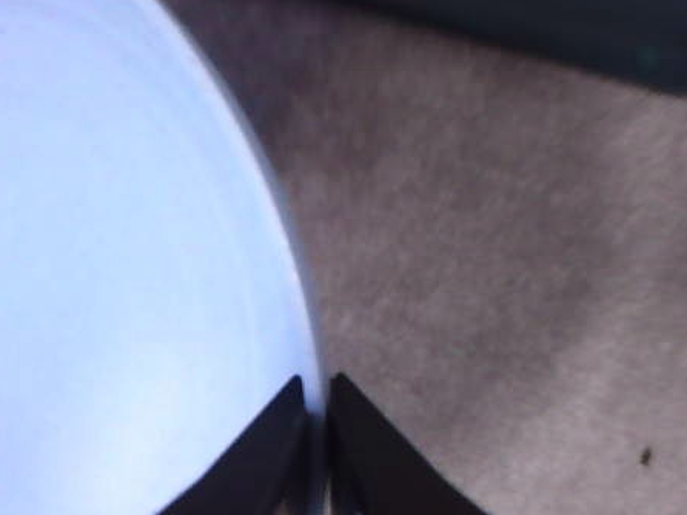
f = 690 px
Input: how much farther is pixel x=661, y=125 compared to pixel x=288, y=352
(Unit: cm) Return JSON.
Output: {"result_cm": 8.2}
Input: Pixel x=355, y=147 — depth? (Unit: cm) Return JSON.
Output: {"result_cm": 23.8}
Input: In this picture, how far from the camera is pixel x=307, y=198? (Unit: cm) Return JSON.
Output: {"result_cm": 24.2}
Input: distance from camera to pixel x=663, y=511? (Unit: cm) Return JSON.
Output: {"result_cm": 21.0}
Input: Need depth of pixel x=541, y=414 from the camera. (Unit: cm) Return JSON.
Output: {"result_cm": 21.9}
Input: camera to pixel x=221, y=170 distance pls
(Unit: cm) Return JSON.
Output: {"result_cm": 12.9}
Input: How far from pixel x=288, y=352 is pixel x=661, y=125? (Unit: cm) Return JSON.
Output: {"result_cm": 14.6}
